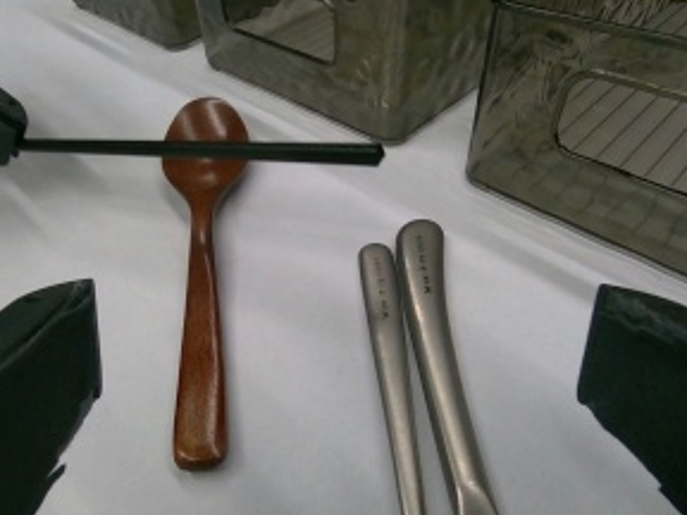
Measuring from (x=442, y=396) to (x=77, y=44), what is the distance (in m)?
0.354

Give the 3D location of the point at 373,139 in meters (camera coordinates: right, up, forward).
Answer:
(0.014, 0.057, 0.255)

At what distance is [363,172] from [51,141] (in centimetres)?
13.6

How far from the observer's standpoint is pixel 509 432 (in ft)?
0.504

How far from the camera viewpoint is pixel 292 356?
0.172 metres

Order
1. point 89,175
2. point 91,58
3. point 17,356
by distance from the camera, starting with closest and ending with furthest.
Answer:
point 17,356
point 89,175
point 91,58

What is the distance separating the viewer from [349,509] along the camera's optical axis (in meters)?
0.139

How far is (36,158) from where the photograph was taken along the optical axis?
0.846 ft

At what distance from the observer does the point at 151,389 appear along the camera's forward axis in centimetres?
16.3

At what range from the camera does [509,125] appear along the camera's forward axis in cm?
20.4

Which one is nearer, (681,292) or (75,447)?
(75,447)

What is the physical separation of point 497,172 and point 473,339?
0.079 metres

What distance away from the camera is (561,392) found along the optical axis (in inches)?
6.39

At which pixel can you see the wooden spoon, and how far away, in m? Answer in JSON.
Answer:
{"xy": [201, 296], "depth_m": 0.180}

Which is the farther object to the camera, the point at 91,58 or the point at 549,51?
the point at 91,58

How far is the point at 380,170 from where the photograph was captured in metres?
0.241

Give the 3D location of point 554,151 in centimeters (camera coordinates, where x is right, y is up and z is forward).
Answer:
(7.6, 3.9, 19.8)

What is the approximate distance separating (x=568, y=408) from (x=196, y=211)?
14.8cm
